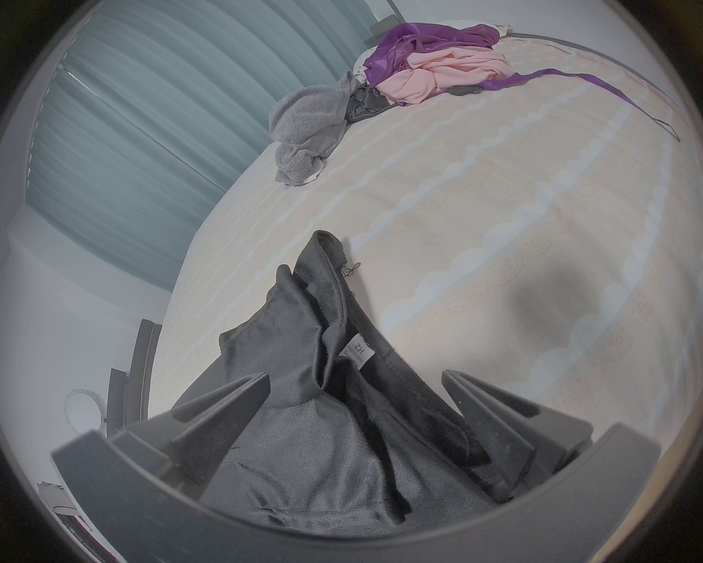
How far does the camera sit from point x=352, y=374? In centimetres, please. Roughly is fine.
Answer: 11 centimetres.
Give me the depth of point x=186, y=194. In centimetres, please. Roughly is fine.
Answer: 116 centimetres.
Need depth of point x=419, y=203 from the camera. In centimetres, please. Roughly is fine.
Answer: 15 centimetres.
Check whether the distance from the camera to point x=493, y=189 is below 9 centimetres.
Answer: No.
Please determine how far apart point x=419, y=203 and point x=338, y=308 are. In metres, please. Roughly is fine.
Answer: 0.11 metres.
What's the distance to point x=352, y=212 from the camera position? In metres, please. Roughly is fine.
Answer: 0.19 metres.
